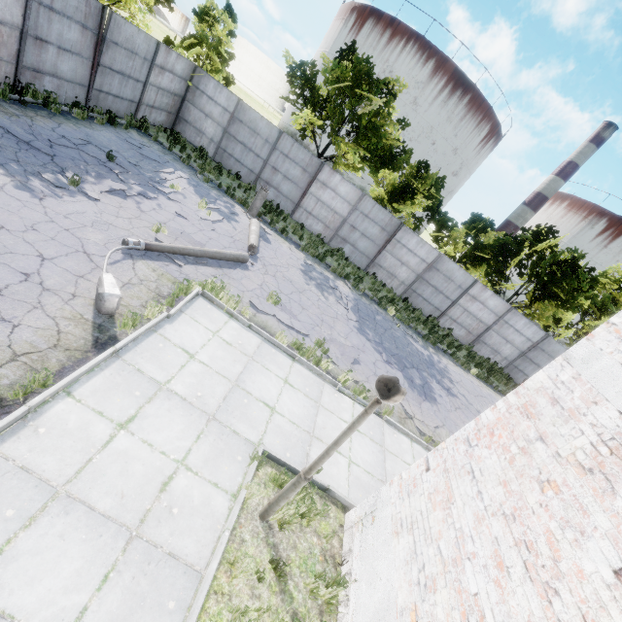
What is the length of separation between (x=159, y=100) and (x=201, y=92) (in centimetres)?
253

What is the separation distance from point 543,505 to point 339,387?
5.57 metres

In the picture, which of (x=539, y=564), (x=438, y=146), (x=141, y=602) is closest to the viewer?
(x=539, y=564)

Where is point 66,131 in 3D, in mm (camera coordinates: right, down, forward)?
(-8308, -6094, 10570)

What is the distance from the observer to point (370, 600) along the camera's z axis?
404 centimetres

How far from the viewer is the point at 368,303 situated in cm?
1571

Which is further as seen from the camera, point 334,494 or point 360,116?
point 360,116

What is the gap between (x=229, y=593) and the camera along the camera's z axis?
3.86 metres

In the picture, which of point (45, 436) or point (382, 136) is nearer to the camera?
point (45, 436)

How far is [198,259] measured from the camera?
9312 mm

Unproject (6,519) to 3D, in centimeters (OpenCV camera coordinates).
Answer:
(-318, 217, 324)

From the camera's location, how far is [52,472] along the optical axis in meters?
3.74

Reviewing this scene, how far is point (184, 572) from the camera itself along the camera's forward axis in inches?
148

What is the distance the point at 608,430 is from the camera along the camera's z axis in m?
2.90

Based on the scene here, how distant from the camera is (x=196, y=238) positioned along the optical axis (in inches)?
405

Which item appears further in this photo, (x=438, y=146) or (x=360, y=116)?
(x=438, y=146)

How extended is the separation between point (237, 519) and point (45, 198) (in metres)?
8.25

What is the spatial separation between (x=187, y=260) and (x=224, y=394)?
4555mm

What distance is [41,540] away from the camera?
10.7ft

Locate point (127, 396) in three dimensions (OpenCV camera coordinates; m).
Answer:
(-2.93, 1.36, 4.97)

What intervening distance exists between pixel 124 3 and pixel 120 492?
23.4 meters

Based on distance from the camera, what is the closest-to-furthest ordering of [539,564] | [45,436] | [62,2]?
[539,564], [45,436], [62,2]

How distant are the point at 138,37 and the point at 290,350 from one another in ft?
49.3
